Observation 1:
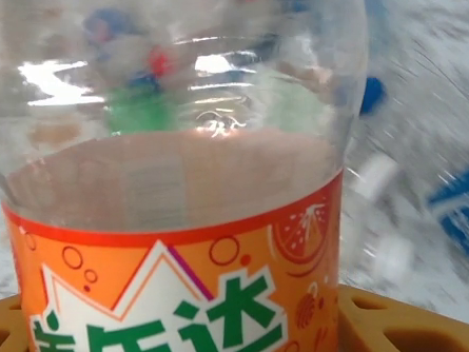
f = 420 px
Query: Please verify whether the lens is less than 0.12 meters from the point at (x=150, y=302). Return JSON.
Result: {"answer": true}
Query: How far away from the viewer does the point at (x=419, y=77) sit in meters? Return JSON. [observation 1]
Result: {"answer_m": 0.363}
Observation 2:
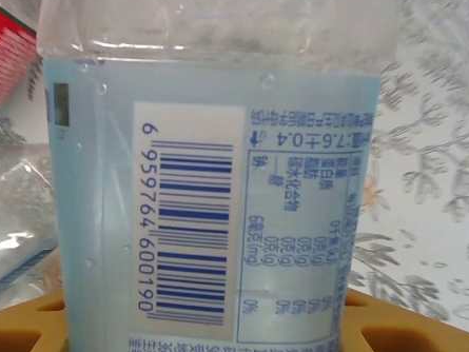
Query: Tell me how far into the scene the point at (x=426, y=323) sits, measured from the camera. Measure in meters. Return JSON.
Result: {"answer_m": 0.077}
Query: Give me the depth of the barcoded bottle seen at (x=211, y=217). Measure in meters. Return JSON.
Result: {"answer_m": 0.056}
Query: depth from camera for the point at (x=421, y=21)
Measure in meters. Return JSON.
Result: {"answer_m": 0.237}
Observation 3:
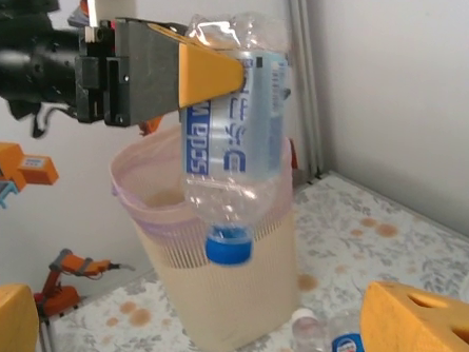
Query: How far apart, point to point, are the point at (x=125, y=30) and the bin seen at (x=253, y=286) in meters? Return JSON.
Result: {"answer_m": 0.463}
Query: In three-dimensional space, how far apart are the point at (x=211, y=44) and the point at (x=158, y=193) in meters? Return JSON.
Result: {"answer_m": 0.496}
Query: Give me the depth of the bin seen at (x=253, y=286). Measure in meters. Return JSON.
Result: {"answer_m": 0.613}
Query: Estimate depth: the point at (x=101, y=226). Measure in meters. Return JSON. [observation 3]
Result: {"answer_m": 0.852}
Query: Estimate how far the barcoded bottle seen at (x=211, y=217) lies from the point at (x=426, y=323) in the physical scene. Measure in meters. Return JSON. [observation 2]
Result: {"answer_m": 0.046}
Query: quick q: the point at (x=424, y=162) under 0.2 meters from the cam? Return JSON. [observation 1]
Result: {"answer": false}
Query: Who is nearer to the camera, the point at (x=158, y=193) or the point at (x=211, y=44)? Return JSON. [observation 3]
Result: {"answer": "point at (x=211, y=44)"}
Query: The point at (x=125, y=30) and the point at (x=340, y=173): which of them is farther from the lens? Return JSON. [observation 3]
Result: {"answer": "point at (x=340, y=173)"}
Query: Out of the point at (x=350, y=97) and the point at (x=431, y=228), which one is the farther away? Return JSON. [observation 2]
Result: {"answer": "point at (x=431, y=228)"}
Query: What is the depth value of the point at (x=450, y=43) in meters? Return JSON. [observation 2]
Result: {"answer_m": 0.238}
